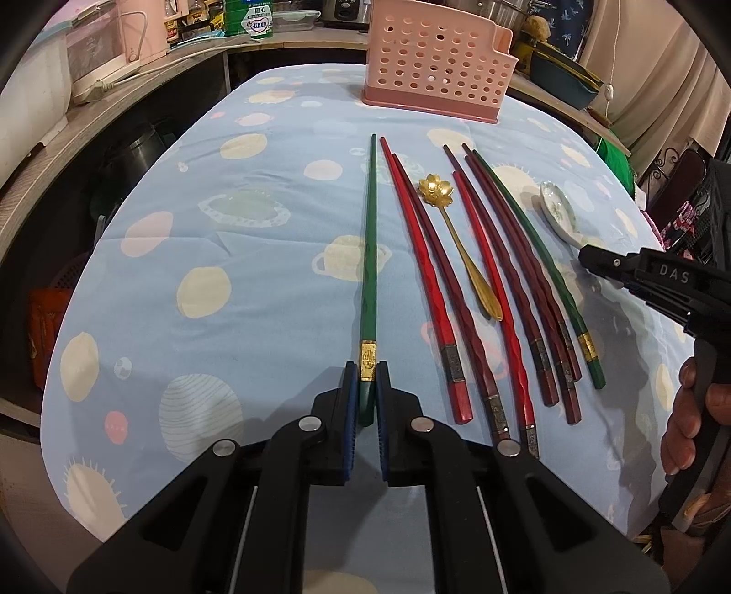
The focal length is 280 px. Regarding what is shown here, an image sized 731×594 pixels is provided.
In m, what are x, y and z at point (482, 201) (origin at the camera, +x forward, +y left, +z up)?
(0.204, -0.094, 0.076)

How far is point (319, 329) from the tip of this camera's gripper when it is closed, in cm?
3.0

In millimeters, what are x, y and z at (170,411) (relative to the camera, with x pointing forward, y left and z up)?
(105, 96, -57)

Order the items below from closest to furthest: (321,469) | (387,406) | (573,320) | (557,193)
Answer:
(321,469) < (387,406) < (573,320) < (557,193)

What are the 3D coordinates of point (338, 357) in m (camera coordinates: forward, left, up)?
(0.130, 0.013, -0.029)

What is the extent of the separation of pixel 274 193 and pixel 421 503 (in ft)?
0.673

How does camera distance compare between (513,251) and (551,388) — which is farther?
(513,251)

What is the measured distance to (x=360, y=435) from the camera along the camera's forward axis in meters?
0.113

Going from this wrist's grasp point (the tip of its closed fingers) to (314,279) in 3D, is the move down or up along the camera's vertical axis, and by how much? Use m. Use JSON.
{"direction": "up", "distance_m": 0.044}

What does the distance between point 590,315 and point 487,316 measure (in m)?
0.096

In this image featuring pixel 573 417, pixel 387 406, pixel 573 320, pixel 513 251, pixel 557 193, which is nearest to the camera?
pixel 387 406

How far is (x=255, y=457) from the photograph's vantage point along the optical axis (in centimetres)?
6.3

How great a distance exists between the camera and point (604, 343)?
14.7 cm

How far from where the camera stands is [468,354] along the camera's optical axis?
5.39 inches

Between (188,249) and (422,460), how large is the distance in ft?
0.567

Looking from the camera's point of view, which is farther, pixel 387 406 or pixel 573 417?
pixel 573 417

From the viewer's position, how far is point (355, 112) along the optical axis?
0.265 metres

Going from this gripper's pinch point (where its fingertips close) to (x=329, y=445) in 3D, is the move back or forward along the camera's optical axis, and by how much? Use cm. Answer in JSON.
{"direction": "back", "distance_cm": 6.2}

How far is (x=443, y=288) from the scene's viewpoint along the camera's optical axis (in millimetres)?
156

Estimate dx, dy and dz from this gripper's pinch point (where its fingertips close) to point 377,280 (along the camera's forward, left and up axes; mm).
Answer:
(24, -6, 44)

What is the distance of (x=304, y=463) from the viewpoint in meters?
0.060

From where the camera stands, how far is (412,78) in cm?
25.2

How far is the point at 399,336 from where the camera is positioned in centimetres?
13.9

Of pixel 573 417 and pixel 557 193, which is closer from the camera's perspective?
pixel 573 417

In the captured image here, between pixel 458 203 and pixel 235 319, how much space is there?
0.173m

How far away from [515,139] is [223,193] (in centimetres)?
33.4

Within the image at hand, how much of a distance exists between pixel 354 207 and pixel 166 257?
0.432 feet
